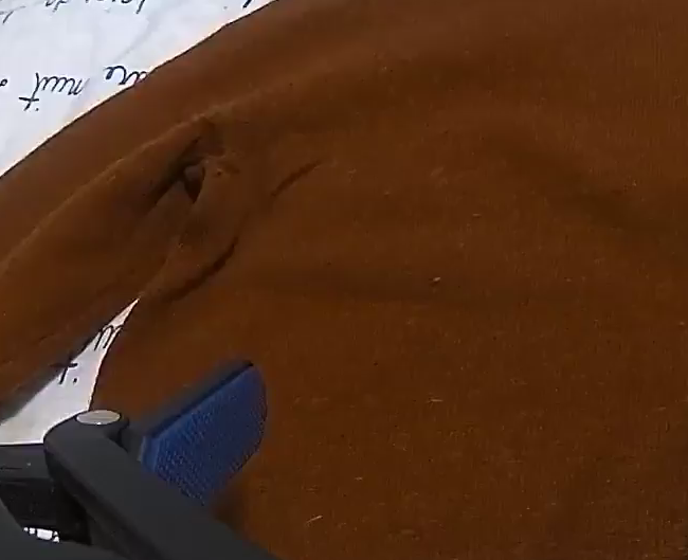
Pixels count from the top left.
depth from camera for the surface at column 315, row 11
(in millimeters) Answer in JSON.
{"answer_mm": 331}
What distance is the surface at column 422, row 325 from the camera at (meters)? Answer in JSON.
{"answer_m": 0.217}
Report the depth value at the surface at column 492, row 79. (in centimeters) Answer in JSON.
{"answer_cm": 27.1}
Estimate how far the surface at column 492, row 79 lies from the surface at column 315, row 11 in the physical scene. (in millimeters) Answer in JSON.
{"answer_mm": 100}
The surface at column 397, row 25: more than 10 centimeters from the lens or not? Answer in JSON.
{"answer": true}
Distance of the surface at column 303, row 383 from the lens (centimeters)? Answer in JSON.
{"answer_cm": 21.5}
